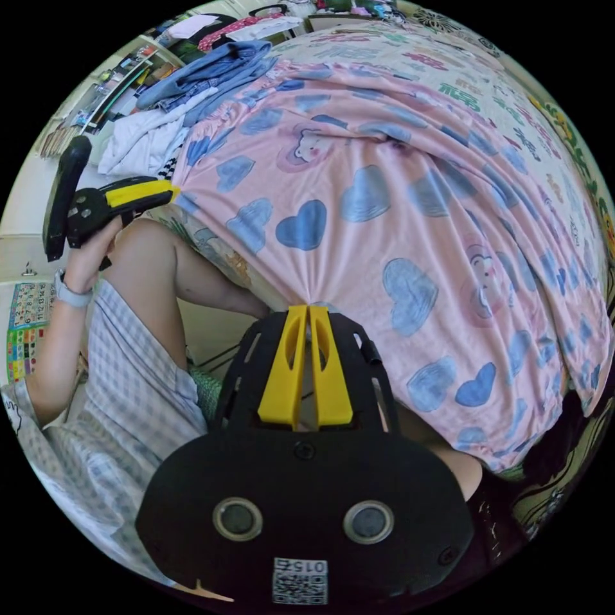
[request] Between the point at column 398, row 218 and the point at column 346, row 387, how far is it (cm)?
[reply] About 13.6 cm.
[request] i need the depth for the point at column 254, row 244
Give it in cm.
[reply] About 15.5 cm.
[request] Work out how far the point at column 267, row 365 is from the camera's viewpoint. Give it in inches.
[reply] About 3.0 in.
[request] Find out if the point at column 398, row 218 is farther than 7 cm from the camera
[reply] Yep.
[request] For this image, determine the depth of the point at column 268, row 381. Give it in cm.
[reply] About 7.0 cm.
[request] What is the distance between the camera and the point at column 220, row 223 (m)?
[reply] About 0.162 m.
